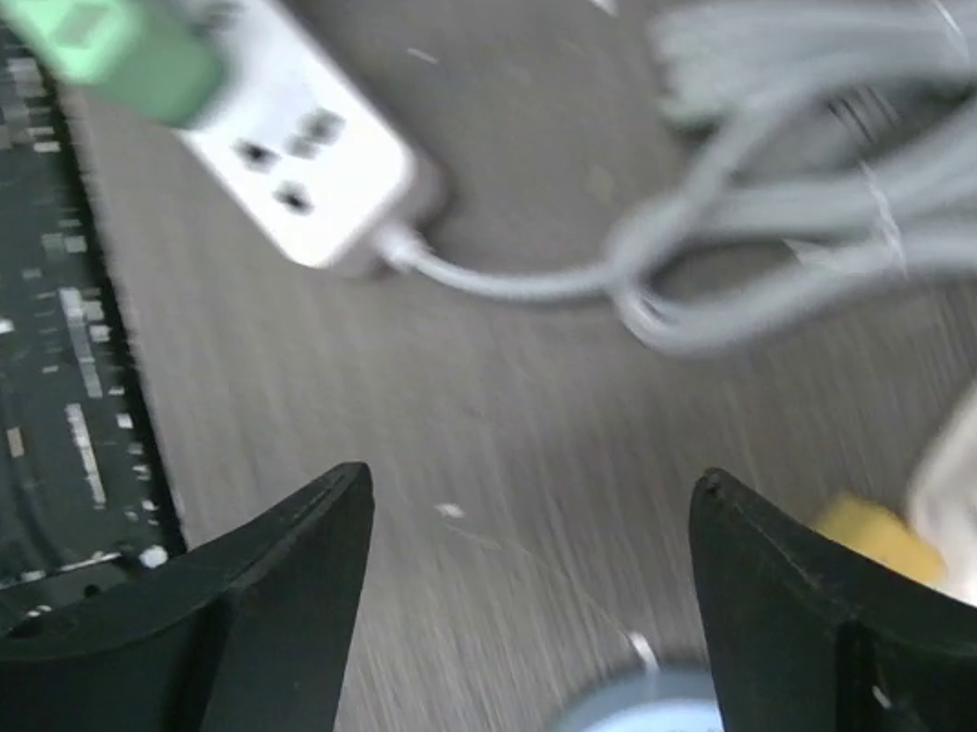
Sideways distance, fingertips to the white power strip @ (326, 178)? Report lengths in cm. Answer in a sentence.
Compared with the fingertips, the white power strip @ (326, 178) sits off to the side by 5.9 cm left.
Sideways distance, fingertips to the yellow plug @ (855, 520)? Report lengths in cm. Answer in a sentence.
Compared with the fingertips, the yellow plug @ (855, 520) sits off to the side by 9.9 cm right.
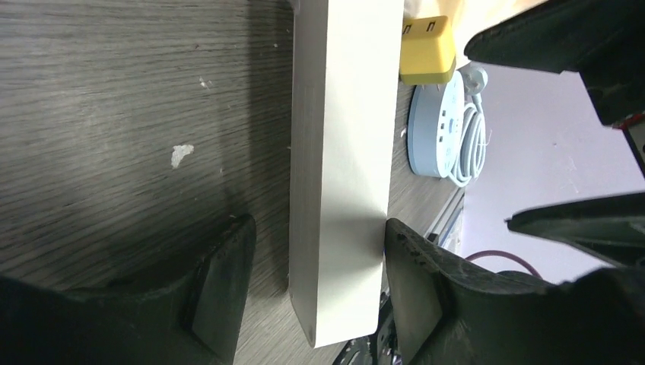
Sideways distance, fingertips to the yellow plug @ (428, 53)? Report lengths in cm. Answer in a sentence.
Compared with the fingertips, the yellow plug @ (428, 53) sits off to the side by 8.1 cm right.
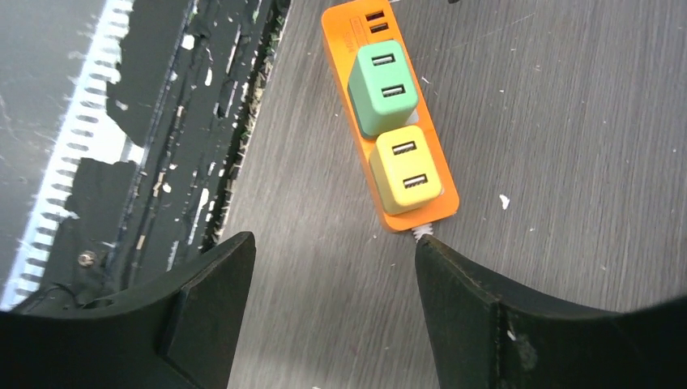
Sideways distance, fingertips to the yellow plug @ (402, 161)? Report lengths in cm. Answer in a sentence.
Compared with the fingertips, the yellow plug @ (402, 161) sits off to the side by 3.5 cm right.
